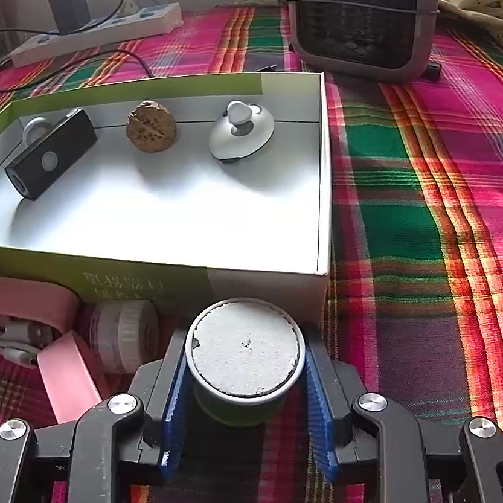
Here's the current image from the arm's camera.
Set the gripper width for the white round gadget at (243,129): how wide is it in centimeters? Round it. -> 4 cm
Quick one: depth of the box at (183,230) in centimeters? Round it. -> 17 cm
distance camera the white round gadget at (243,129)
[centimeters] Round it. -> 19 cm
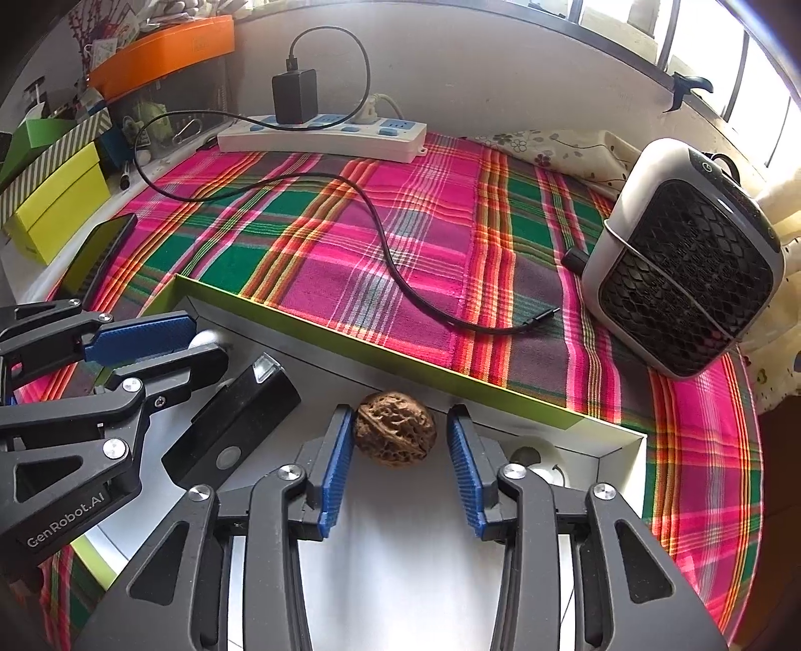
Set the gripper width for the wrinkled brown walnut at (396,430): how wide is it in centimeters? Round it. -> 3 cm
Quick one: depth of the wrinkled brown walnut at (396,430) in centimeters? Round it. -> 10 cm
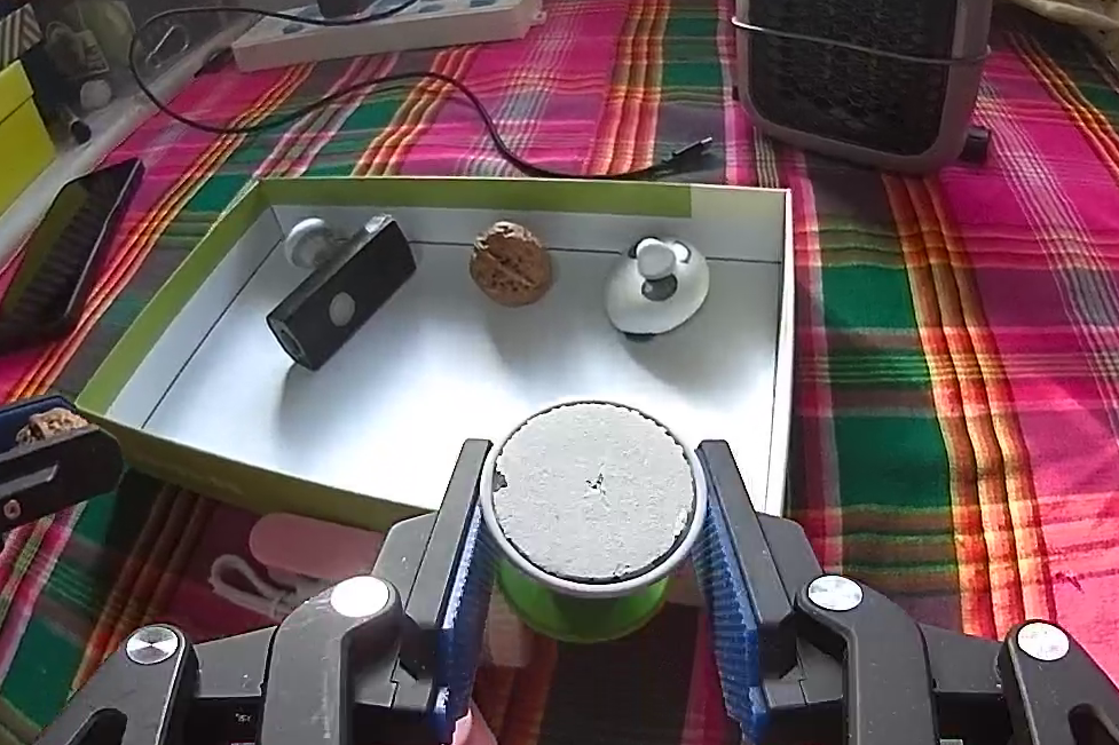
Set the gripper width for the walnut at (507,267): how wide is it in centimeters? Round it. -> 3 cm
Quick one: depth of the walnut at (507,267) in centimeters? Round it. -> 26 cm
